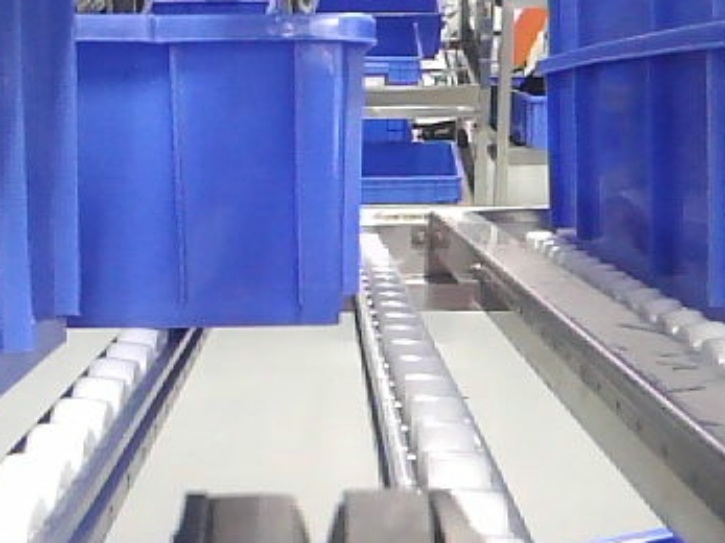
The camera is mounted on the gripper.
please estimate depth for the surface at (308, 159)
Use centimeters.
56.4 cm
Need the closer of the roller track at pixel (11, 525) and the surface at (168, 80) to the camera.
the roller track at pixel (11, 525)
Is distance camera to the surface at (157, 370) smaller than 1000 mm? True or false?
true
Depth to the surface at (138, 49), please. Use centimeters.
52.5 cm
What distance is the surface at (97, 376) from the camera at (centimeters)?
49.6 cm
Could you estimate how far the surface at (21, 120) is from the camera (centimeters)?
35.9 cm
